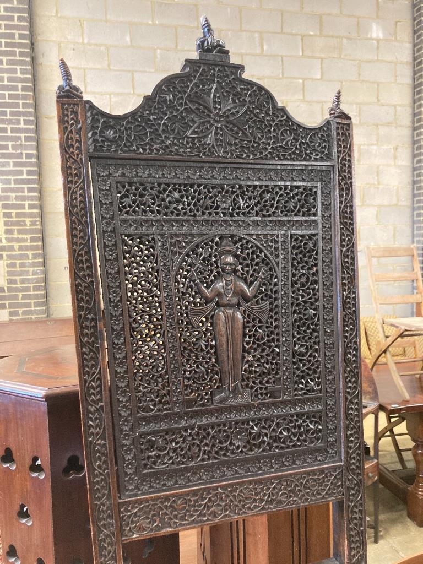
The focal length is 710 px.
Checking: how far is point (5,459) from my camera right now? -> 1.90 m.
what depth is the openwork lattice panel at (217,319) at -> 1.52 m.
Depth estimate for the pointed finial spire at (210,43), please. -> 1.48 m.
Tell me the distance from the viewpoint to the carved human figure at (228,316). -> 1.52 m.
